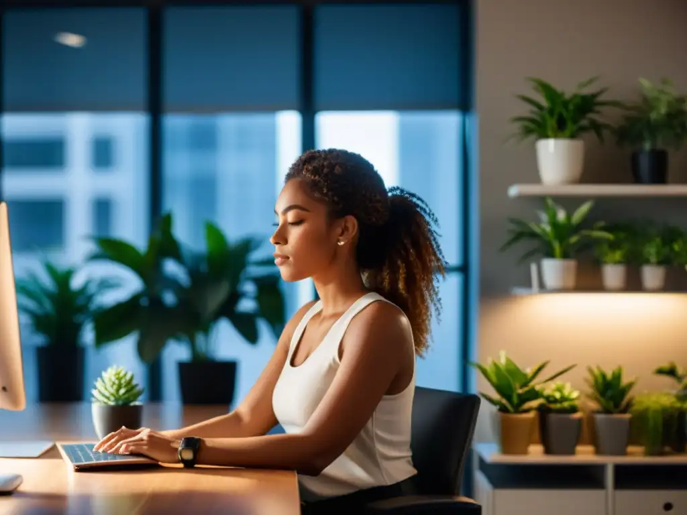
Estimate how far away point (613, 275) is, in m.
3.71
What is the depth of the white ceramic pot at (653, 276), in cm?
370.7
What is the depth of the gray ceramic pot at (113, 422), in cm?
218.9
